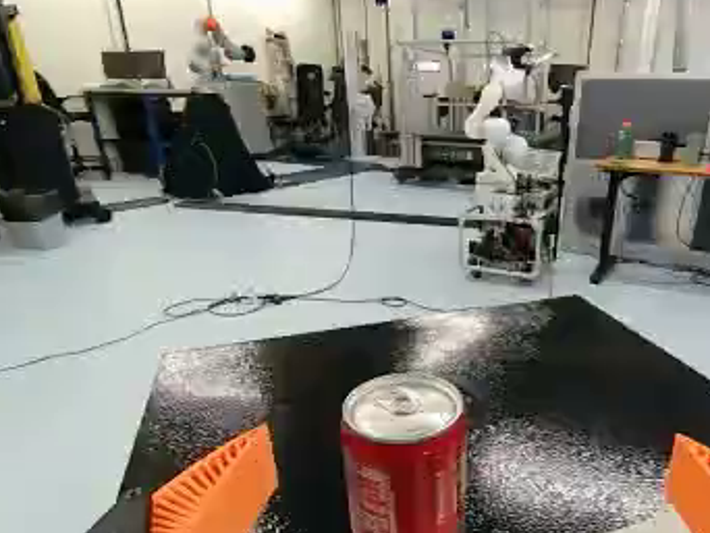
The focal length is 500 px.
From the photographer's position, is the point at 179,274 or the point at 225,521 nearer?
the point at 225,521

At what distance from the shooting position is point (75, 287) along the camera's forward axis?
324.8 cm

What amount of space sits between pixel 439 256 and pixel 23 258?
274.3cm

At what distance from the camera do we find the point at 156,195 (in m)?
5.947

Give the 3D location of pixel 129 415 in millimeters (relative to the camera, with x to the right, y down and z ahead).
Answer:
(-759, 530, 1892)

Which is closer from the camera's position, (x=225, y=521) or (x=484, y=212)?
(x=225, y=521)

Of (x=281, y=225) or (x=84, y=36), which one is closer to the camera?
(x=281, y=225)

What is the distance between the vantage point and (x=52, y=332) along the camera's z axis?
2.655 metres

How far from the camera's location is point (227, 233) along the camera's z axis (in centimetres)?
437.1

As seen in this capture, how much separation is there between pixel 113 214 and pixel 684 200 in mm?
4737

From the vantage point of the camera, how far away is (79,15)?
6670 mm

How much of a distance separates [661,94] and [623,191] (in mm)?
629

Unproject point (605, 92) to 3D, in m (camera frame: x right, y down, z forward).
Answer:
(1.587, -1.125, 3.087)

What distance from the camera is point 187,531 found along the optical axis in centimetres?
13.2

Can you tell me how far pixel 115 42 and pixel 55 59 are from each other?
0.704 meters

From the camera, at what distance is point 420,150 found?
6515mm

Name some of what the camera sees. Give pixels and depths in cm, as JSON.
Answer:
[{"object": "wooden table", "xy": [698, 173], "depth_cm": 246.9}, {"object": "red can", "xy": [403, 511], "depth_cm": 23.1}]

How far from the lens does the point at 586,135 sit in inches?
126.69
